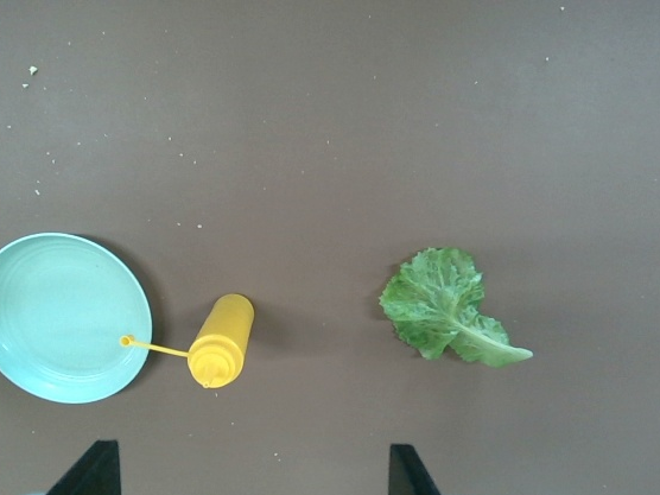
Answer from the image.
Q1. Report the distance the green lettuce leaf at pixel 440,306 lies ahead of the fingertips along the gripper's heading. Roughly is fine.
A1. around 34 cm

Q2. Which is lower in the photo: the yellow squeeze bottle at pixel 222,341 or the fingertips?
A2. the fingertips

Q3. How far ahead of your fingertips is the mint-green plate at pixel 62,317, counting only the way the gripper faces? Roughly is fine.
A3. around 37 cm

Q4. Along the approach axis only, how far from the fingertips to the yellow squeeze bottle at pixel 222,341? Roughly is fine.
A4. around 22 cm

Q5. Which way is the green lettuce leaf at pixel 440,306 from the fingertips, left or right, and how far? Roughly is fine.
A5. 18 cm right

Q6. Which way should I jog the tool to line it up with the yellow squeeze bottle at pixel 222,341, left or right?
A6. left

